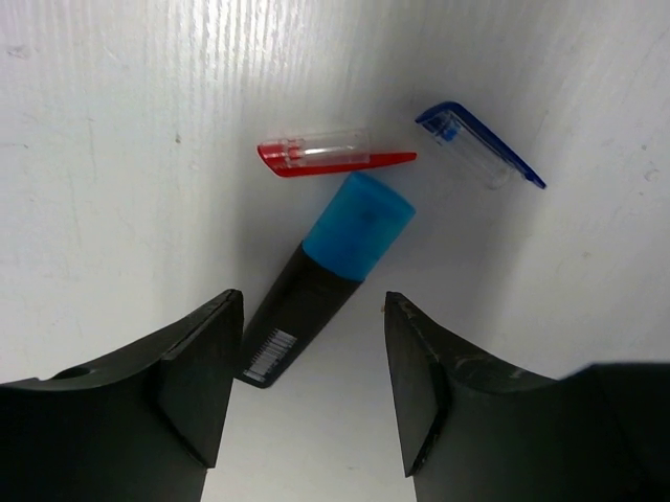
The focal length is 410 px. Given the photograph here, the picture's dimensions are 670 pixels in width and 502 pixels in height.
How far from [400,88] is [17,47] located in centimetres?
11.8

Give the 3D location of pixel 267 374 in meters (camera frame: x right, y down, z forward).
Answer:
(-0.026, 0.052, 0.177)

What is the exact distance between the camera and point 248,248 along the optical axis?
0.159 metres

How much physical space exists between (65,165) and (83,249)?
3.4cm

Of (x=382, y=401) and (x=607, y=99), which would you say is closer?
(x=607, y=99)

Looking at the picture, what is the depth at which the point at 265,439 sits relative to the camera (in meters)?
0.220

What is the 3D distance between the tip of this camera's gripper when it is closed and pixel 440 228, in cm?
5.5

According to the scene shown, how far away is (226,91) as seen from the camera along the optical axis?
13.0cm

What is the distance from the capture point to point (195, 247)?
0.159 metres

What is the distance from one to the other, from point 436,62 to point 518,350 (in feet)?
0.426

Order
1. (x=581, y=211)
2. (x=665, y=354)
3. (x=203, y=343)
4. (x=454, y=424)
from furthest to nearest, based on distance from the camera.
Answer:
(x=665, y=354)
(x=581, y=211)
(x=203, y=343)
(x=454, y=424)

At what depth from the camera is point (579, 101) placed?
129 mm

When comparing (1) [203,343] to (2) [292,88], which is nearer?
(1) [203,343]

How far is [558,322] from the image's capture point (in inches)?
6.92

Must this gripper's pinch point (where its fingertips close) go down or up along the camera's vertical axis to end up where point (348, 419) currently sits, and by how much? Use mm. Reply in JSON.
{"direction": "down", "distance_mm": 68}

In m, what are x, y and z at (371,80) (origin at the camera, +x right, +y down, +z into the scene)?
(0.014, -0.054, 0.127)

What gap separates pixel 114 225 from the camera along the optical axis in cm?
15.4

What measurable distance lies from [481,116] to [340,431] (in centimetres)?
16.6

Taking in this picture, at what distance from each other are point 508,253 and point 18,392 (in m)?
0.155

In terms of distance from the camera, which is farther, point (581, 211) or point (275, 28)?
point (581, 211)

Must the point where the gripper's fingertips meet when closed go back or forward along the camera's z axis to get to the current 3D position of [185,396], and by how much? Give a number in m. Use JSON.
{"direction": "back", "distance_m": 0.057}

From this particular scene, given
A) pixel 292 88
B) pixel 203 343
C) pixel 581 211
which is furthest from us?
pixel 581 211

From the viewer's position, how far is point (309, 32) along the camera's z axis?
0.396 ft

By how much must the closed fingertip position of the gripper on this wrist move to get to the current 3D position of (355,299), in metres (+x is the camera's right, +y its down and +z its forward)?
(0.017, 0.002, 0.021)

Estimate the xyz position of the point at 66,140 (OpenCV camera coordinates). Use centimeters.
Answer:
(-8.9, -3.9, 13.8)

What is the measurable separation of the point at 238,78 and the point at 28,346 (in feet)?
0.520

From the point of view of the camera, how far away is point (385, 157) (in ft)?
0.444
